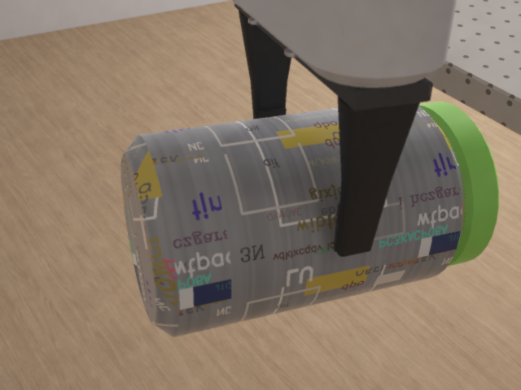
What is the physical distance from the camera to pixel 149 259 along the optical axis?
21.3 centimetres

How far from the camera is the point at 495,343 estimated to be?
145.1 centimetres

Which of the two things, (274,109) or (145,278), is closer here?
(145,278)

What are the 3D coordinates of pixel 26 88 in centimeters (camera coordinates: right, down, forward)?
(-80.7, -36.6, 226.4)

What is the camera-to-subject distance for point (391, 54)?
0.546ft

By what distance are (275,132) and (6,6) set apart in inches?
99.56

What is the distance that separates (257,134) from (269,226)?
0.04 meters

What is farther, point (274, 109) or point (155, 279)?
point (274, 109)

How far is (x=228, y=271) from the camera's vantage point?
0.21m

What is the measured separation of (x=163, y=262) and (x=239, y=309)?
1.34 inches

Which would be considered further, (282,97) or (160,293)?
(282,97)

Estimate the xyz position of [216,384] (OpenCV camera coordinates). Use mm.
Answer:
(-91, 398, 1374)

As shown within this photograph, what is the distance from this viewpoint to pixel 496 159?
76.94 inches

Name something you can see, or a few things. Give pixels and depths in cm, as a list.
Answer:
- jar (276, 214): 21.3 cm

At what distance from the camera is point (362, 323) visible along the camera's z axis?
149.3 cm

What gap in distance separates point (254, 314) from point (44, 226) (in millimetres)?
1615

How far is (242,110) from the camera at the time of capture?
7.087 feet

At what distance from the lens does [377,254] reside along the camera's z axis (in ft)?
0.75
